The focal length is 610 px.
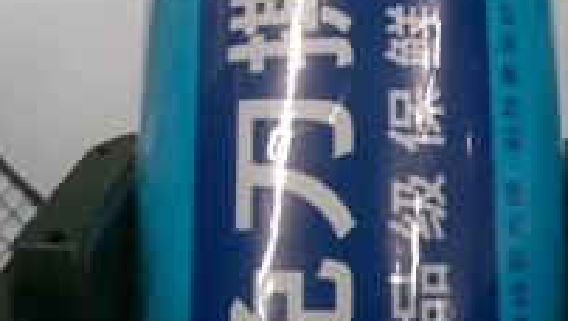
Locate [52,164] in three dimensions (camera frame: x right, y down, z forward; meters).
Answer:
(-0.123, 0.002, 0.322)

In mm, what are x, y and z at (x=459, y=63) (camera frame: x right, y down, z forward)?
(19, -11, 67)

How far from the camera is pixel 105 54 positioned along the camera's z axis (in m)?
0.346

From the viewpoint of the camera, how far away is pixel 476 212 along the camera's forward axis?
6.6 cm

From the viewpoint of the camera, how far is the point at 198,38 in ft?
0.235

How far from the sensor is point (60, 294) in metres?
0.069

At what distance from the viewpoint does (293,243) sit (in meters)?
0.064

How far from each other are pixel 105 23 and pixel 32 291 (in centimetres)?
31.1

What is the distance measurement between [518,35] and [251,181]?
0.035m

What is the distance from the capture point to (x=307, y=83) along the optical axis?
6.6cm

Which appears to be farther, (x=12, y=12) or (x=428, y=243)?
(x=12, y=12)

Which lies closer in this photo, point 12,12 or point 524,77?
point 524,77

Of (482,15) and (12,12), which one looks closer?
(482,15)

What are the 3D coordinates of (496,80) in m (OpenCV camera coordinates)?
(0.024, -0.009, 0.069)

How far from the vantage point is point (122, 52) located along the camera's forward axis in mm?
345

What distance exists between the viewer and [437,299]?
0.210ft

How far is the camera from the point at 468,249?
65 millimetres

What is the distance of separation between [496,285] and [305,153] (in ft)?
0.082

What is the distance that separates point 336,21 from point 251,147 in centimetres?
1.7
